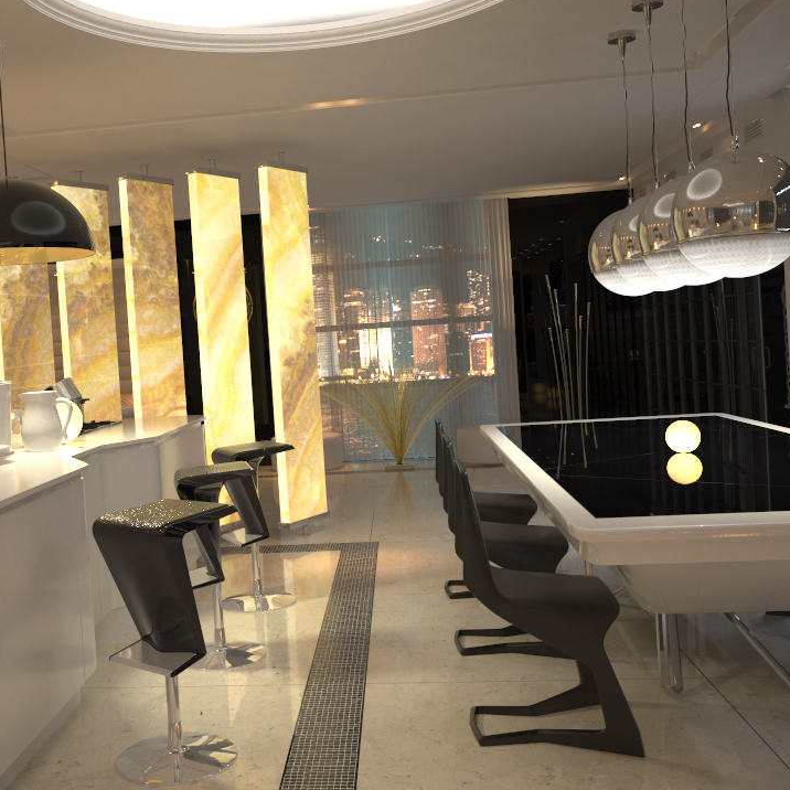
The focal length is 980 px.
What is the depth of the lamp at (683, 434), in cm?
379.4
